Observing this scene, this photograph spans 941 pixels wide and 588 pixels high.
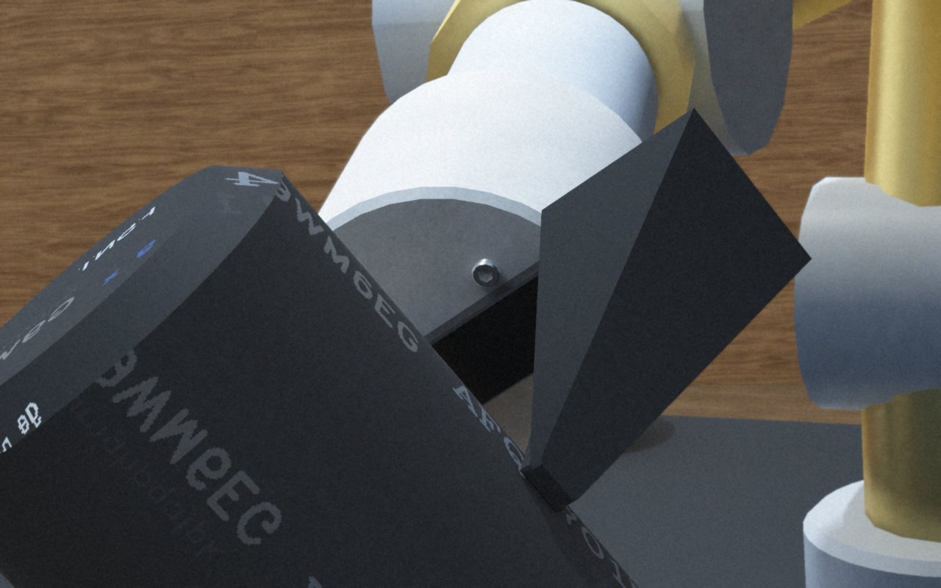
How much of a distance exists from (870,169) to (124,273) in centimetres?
48.3

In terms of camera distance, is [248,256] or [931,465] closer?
[248,256]

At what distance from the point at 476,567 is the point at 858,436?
2.278 feet

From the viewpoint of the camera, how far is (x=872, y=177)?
69.6cm

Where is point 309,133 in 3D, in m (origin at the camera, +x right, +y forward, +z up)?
(-0.342, 4.219, 0.342)

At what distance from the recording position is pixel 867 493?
71.4 cm

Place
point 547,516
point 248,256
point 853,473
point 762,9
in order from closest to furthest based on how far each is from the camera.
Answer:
point 248,256 → point 547,516 → point 762,9 → point 853,473

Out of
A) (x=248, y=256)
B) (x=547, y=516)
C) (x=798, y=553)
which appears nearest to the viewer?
(x=248, y=256)

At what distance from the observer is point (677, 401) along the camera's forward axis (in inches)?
159.61

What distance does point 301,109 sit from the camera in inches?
165.80

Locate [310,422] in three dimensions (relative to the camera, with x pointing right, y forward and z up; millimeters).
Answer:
(-20, 253, -16)

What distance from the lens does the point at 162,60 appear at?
4255 mm

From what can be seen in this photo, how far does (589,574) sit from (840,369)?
0.42 m

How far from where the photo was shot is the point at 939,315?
66.0 centimetres

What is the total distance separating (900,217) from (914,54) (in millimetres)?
59

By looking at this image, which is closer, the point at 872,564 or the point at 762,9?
the point at 762,9

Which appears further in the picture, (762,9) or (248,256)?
(762,9)

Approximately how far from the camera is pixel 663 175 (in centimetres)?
30.9

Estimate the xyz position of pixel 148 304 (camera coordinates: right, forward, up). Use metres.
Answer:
(-0.040, 0.247, -0.001)

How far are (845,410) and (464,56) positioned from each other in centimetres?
354.3

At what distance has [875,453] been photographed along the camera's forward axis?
2.297 feet

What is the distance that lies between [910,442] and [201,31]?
144.13 inches

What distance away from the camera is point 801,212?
4028mm
